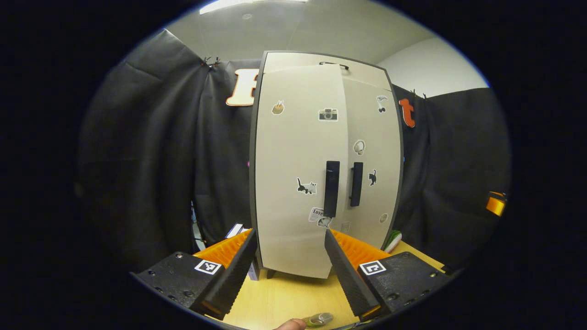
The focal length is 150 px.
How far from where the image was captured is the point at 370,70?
386 millimetres

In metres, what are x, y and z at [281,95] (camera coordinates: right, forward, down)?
(-0.030, 0.358, -0.222)

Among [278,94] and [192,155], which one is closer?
[278,94]

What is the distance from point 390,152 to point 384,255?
416 mm

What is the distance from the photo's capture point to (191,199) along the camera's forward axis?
0.601 metres

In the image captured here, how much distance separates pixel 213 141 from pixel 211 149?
4.6cm

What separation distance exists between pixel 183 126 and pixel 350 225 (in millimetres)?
831

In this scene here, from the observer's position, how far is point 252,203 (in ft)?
1.291

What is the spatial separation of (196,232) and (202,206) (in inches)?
8.69

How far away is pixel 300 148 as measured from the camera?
1.129 feet

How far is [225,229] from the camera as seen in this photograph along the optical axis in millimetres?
731

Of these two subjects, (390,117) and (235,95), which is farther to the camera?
(235,95)

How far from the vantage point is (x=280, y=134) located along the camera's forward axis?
36.4cm

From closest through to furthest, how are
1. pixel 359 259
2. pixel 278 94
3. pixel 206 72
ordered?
pixel 359 259, pixel 278 94, pixel 206 72

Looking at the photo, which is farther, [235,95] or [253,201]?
[235,95]

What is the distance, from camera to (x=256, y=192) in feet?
1.268

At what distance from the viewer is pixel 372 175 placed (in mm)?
391

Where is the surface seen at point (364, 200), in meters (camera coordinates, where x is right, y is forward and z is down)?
(0.217, 0.394, 0.115)

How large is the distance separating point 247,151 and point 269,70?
1.497 feet

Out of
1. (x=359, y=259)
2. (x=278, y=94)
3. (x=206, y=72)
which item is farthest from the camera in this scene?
(x=206, y=72)

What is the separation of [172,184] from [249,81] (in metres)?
0.713

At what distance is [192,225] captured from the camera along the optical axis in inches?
23.22

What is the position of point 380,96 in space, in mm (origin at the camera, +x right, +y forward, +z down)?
(305, 381, -277)
